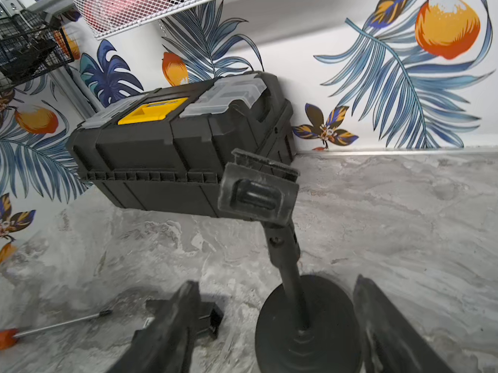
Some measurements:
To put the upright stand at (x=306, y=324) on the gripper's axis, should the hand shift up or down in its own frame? Down.
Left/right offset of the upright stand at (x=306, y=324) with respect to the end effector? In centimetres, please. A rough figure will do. Right 3 centimetres.
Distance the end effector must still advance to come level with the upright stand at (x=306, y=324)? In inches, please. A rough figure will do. 4 inches.
